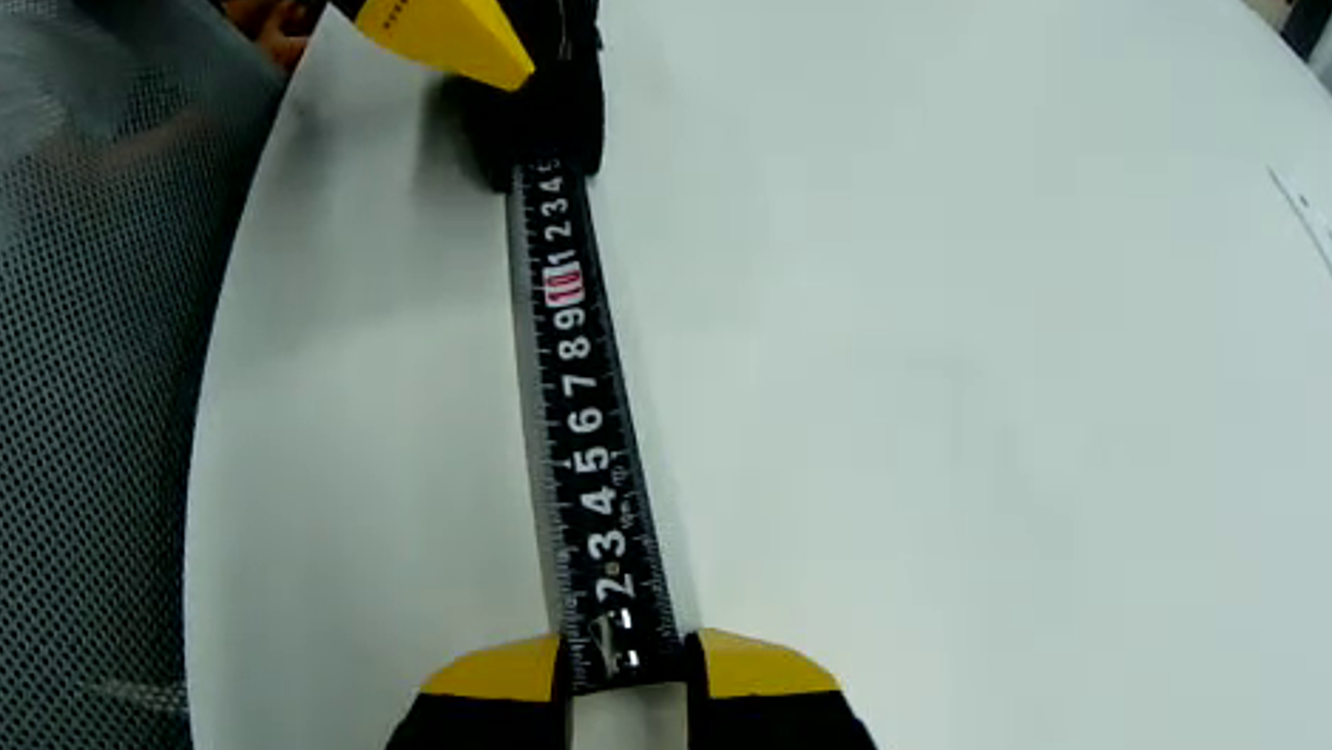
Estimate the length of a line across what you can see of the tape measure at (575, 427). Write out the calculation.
True size ≈ 2.4 cm
Edges: (529, 437), (629, 416)
Size in pixels = √((629 − 529)² + (437 − 416)²) = 102 px
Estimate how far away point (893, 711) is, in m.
0.113
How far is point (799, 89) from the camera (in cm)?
21.9
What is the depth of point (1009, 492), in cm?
13.7
